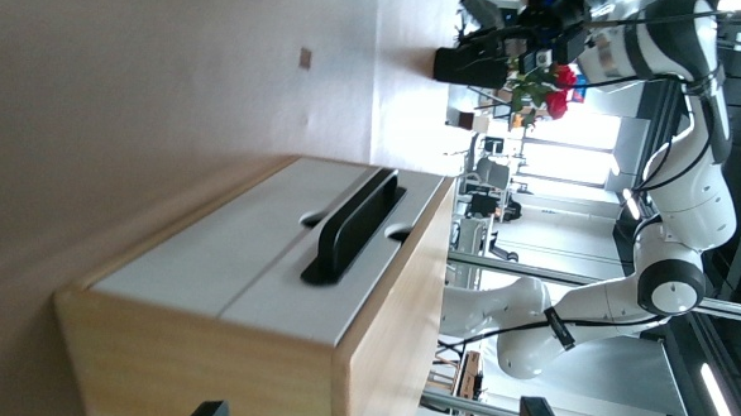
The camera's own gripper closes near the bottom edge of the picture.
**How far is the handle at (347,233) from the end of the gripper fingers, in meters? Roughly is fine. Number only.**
0.22

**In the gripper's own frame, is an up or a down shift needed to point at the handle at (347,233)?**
up

